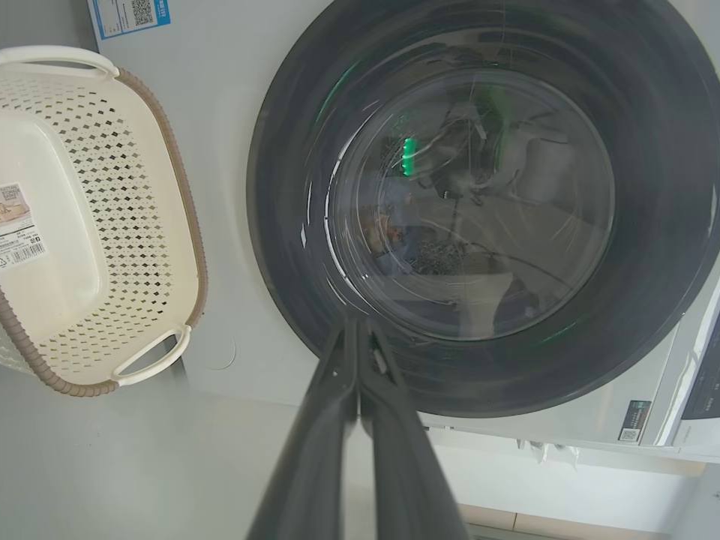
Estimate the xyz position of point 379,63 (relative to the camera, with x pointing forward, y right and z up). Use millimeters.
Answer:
(363, 19, 200)

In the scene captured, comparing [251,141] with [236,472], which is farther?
[236,472]

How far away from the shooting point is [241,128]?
0.418 metres

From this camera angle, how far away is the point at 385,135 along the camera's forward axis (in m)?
0.416

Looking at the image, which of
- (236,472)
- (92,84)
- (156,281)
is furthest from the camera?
(236,472)

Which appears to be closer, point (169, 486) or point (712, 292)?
point (712, 292)

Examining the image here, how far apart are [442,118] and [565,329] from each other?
0.267 m

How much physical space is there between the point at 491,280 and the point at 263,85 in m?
0.338

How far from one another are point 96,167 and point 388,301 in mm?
383

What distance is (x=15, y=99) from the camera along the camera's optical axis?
32.6 cm

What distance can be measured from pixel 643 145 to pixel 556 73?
0.339 feet

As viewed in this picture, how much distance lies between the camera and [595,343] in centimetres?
38.6

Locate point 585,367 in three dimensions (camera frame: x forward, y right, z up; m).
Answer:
(0.391, 0.243, -0.105)

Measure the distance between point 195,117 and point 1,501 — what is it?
46.6 cm

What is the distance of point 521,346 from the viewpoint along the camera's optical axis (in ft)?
1.396

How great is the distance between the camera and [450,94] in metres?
0.391

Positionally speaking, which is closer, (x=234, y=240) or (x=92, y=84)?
(x=92, y=84)

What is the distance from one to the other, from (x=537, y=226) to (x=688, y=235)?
0.129 meters

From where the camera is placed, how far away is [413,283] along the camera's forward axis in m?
0.466

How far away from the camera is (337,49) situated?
350 mm

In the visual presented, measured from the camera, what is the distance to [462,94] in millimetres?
389

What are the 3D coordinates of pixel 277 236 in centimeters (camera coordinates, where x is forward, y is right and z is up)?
(42.1, -9.5, 3.7)

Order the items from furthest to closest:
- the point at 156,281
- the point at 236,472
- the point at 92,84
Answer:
the point at 236,472
the point at 156,281
the point at 92,84
